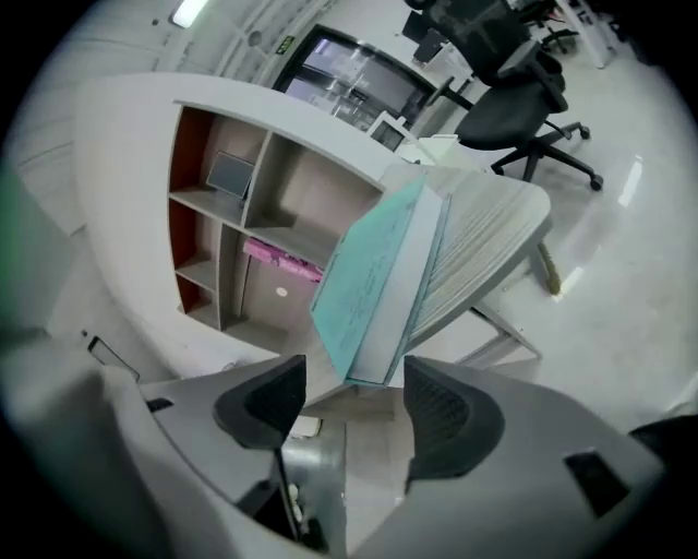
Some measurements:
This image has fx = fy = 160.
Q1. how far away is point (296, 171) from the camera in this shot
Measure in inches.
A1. About 15.7in from the camera.

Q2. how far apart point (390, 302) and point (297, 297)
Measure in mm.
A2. Straight line: 641mm.

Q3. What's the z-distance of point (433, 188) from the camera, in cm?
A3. Looks like 15.4cm.

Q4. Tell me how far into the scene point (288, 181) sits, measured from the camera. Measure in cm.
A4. 41.3cm from the camera.

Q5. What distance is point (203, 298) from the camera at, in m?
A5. Looks like 0.685m.

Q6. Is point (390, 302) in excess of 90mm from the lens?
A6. Yes.

